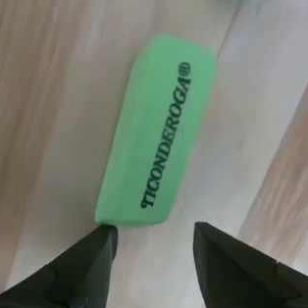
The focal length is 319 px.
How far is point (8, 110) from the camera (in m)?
0.092
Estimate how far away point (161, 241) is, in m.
0.114
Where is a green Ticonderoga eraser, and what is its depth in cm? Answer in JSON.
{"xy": [158, 144], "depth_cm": 9.3}
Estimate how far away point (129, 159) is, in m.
0.092
